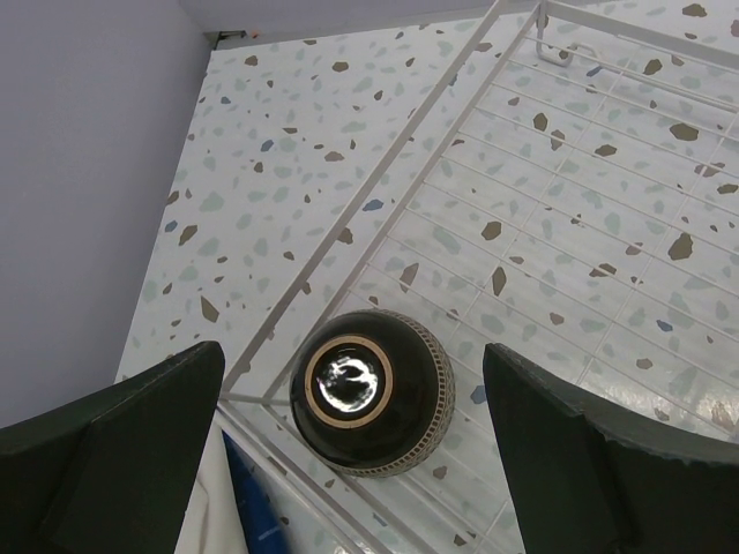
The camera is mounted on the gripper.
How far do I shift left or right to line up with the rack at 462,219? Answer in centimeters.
8.3cm to the right.
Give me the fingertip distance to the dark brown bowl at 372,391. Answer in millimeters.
111mm.
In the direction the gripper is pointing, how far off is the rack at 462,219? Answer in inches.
8.5in.
